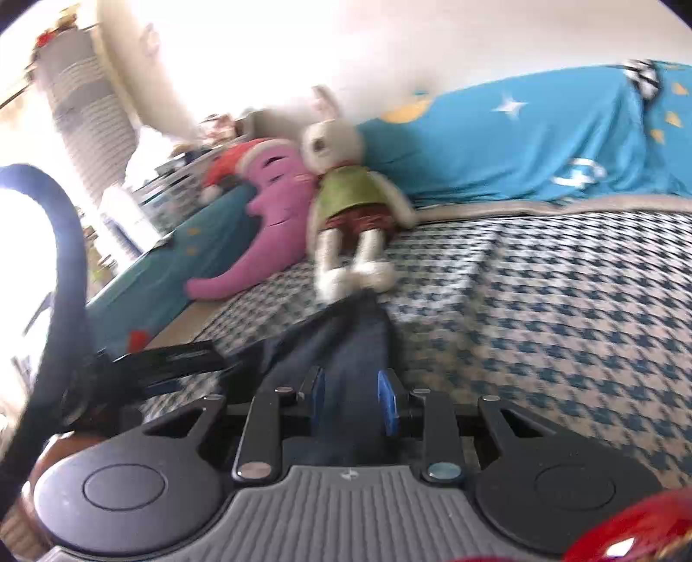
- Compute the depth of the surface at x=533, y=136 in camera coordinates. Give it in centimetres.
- 32.1 centimetres
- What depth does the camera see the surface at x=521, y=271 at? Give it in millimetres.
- 280 millimetres
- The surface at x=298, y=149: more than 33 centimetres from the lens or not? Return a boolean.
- true
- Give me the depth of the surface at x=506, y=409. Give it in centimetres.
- 7.7 centimetres
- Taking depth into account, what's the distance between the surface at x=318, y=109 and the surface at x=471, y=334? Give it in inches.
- 18.0 inches
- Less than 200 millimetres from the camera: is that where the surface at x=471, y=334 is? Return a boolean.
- false
